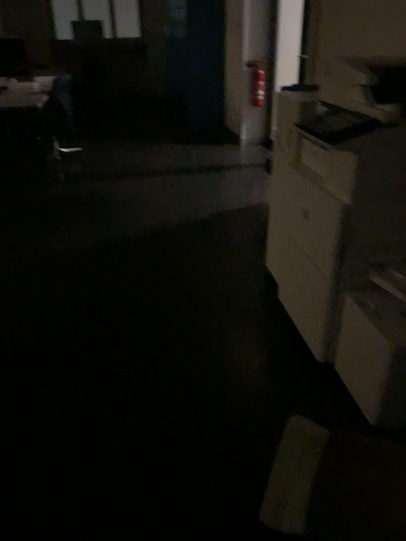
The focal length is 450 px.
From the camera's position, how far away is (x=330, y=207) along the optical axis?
5.59 feet

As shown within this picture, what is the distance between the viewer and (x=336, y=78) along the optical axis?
5.91ft

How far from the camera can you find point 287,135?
80.1 inches

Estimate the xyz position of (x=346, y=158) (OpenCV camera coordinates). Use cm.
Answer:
(54, -40, 169)

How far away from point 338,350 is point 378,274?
336 mm

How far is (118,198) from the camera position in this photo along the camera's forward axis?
3977mm

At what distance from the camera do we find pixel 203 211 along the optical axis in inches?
142

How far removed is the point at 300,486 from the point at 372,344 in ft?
2.07

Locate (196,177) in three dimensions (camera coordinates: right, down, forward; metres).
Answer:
(-0.05, -0.85, 4.39)

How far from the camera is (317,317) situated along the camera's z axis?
186 cm

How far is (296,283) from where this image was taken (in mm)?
1975

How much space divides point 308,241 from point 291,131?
556mm

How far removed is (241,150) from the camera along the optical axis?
4832mm

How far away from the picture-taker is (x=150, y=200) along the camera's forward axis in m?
3.91

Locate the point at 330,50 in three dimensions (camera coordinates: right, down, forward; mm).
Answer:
(830, -1391, 2934)
